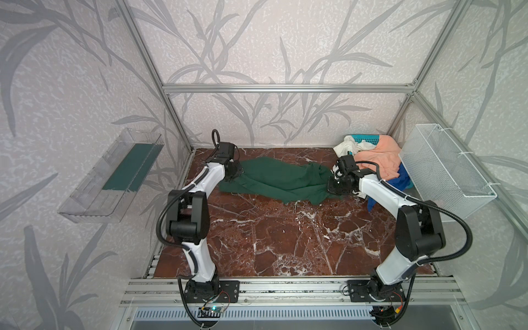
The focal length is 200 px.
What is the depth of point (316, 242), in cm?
87.5
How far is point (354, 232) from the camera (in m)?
0.905
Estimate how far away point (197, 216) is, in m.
0.510
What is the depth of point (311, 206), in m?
0.981
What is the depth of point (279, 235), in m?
0.896
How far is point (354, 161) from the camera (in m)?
0.756
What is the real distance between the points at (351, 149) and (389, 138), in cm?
26.3
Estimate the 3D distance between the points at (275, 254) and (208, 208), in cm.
43.4
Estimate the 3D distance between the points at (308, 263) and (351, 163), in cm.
43.8
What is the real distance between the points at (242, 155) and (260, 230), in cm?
48.1
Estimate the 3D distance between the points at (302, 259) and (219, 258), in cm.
33.8
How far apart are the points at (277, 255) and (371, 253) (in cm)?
39.3
